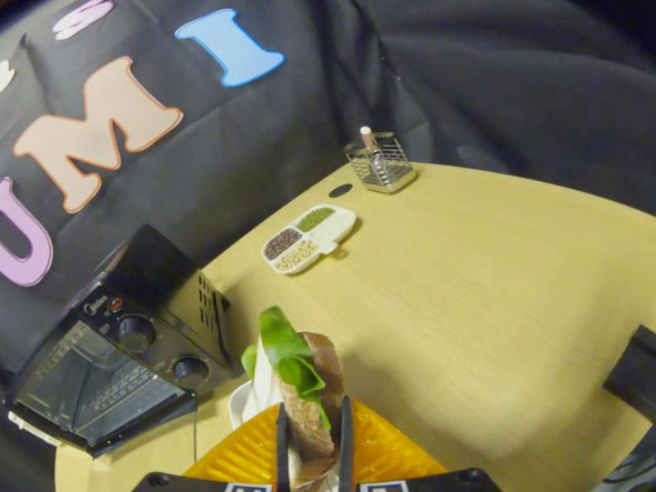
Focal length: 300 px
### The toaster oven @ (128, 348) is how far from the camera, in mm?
Somewhere near 215 millimeters.

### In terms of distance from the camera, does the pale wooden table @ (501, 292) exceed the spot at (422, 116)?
no

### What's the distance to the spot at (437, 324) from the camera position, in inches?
Its depth is about 10.0 inches.

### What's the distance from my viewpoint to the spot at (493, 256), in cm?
It's 28.6 centimeters away.

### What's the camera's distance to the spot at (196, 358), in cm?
25.7 centimeters, roughly.

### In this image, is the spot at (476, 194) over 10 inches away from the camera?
yes

